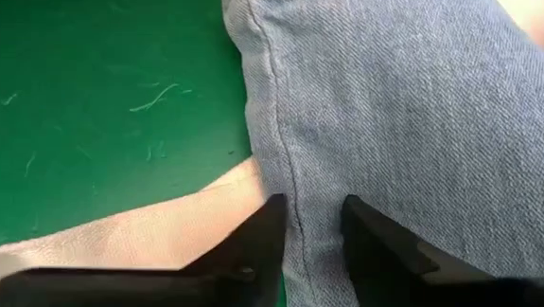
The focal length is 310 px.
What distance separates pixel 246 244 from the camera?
0.225 feet

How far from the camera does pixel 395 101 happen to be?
0.107m

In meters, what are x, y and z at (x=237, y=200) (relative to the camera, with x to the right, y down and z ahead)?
(-0.012, 0.017, 0.110)

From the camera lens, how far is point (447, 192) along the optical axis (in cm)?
10.1

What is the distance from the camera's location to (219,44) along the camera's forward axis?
5.12 inches

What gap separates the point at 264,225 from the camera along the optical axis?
0.260ft

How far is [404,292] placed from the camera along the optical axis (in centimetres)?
5.9

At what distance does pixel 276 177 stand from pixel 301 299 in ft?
0.138

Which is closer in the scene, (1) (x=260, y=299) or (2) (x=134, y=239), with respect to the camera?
(1) (x=260, y=299)

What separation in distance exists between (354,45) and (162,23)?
0.078 metres

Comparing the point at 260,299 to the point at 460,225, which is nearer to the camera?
the point at 260,299

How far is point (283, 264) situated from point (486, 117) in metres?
0.083

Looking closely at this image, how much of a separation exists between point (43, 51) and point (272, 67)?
0.284 ft

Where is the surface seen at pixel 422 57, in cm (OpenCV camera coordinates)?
(5.3, -3.4, 10.7)

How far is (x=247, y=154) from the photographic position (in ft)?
0.389

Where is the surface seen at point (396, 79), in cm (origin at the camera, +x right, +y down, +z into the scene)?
(4.4, -2.6, 10.8)

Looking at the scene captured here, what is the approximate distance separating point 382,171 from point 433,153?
0.69 inches

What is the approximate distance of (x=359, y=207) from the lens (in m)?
0.092

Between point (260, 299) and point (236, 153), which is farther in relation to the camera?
point (236, 153)

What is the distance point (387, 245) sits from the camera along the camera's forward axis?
0.222 feet

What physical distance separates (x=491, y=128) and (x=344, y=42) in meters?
0.058
